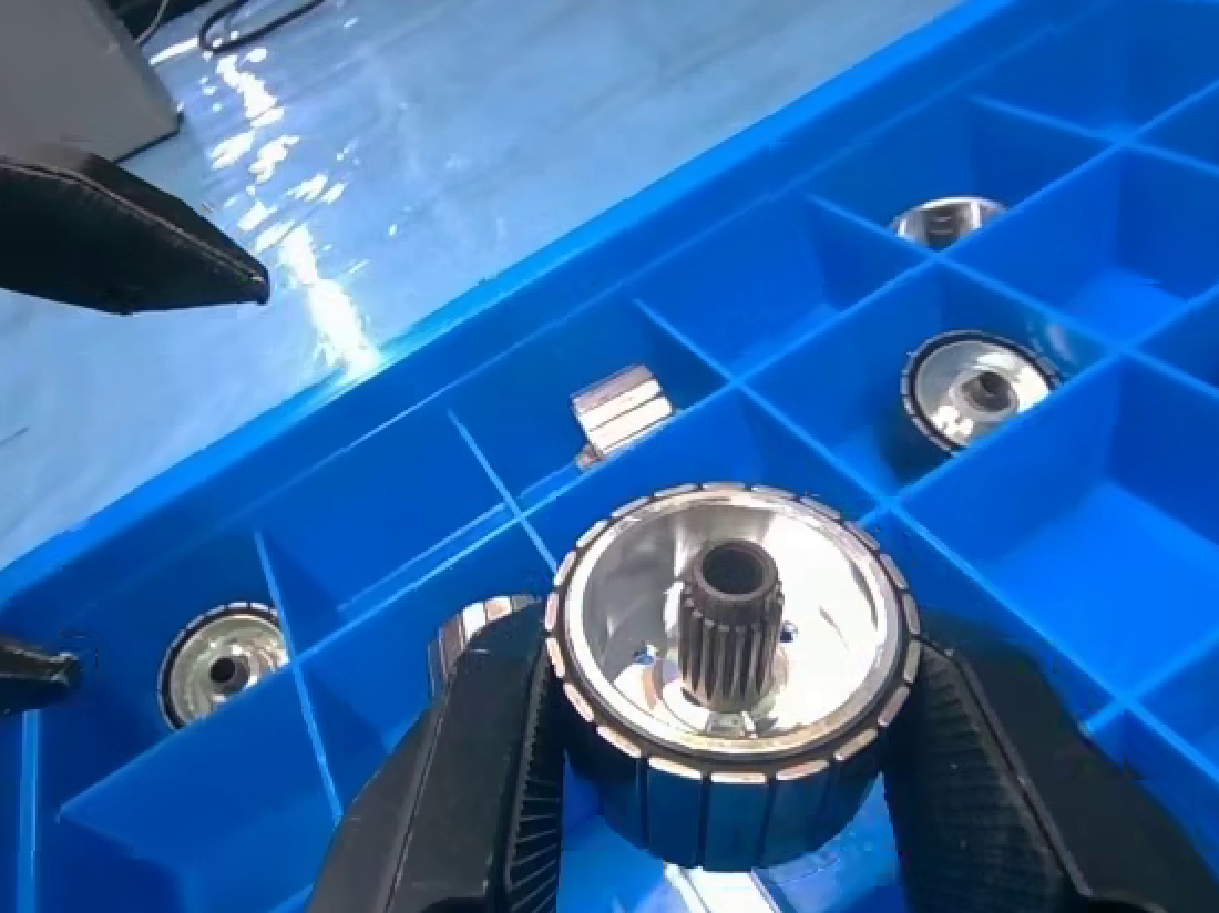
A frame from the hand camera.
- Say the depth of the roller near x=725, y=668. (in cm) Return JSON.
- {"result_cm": 8}
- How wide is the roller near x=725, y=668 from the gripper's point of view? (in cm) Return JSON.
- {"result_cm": 3}
